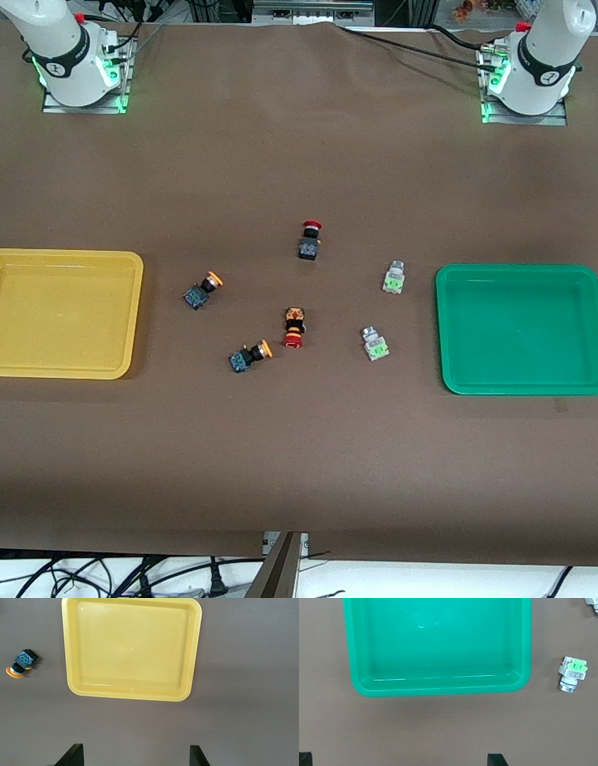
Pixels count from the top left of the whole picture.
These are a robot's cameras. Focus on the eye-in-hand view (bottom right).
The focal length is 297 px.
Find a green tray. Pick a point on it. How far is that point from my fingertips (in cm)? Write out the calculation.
Where the fingertips would meet: at (400, 759), depth ~ 16.4 cm
Green tray: at (435, 618), depth ~ 56.3 cm
Forward = object depth - fingertip depth = 56.3 - 16.4 = 39.9 cm
Right of the fingertips ~ 4.1 cm
Down from the fingertips ~ -11.8 cm
Total distance = sqrt(forward**2 + right**2 + down**2) = sqrt(39.9**2 + 4.1**2 + (-11.8)**2) = 41.8 cm
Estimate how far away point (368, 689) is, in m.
0.56
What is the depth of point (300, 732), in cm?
62.5
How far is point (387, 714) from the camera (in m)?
0.61
